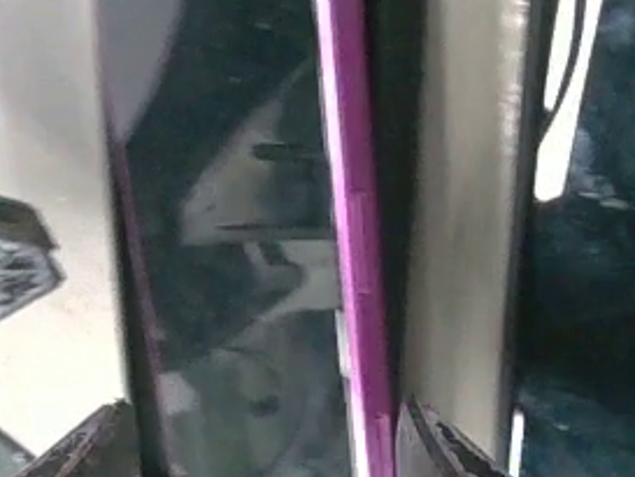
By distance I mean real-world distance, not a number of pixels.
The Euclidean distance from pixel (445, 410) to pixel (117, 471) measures 7 centimetres.
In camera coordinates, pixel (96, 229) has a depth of 23 centimetres.
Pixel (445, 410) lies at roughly 17 centimetres from the camera.
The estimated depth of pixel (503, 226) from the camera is 15 centimetres.
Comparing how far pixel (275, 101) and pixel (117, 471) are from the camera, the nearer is pixel (117, 471).
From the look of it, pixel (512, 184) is 15 centimetres from the camera.
